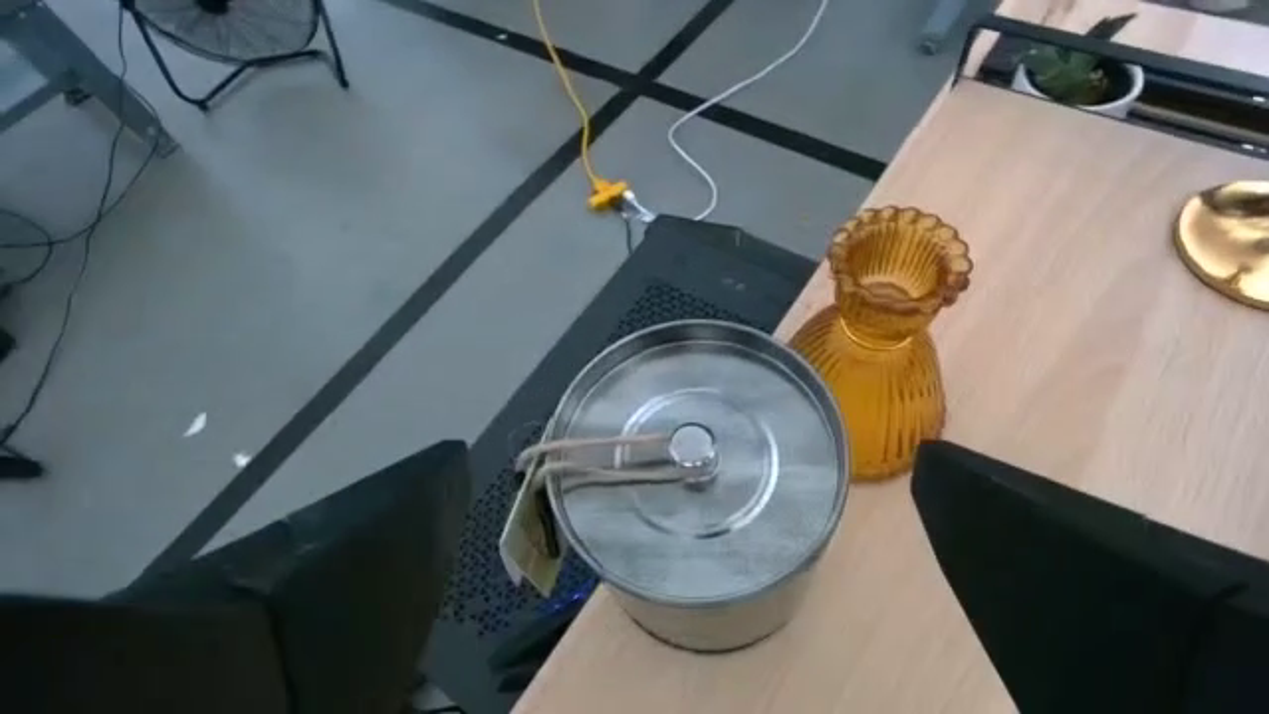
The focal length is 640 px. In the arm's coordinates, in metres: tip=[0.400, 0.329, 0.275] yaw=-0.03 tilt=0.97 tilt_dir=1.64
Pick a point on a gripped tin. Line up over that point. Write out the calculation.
Gripped tin: pixel (702, 546)
Where the gripper would land: (715, 566)
Gap right in the image ≈ -0.003 m
Gap up in the image ≈ 0.005 m
Image right, in the arm's axes = (cos(yaw), sin(yaw)) = (cos(-0.03), sin(-0.03)) = (1.000, -0.030)
Image up, in the arm's axes = (-sin(yaw), cos(yaw)) = (0.030, 1.000)
Move = gap right · image right + gap up · image up = -0.003 · (1.000, -0.030) + 0.005 · (0.030, 1.000) = (-0.003, 0.005) m
New position = tip + move = (0.400, 0.329) + (-0.003, 0.005) = (0.397, 0.334) m
Length of the move = √((-0.003)² + 0.005²) = 0.006 m
Already lined up (within 0.02 m)? 0.006 < 0.02, so yes
